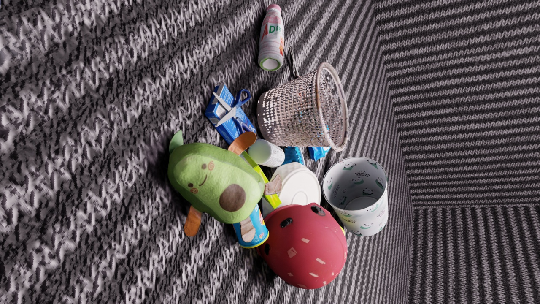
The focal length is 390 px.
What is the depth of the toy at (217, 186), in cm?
72.1
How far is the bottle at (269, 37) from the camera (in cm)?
106.3
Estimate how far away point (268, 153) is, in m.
0.921
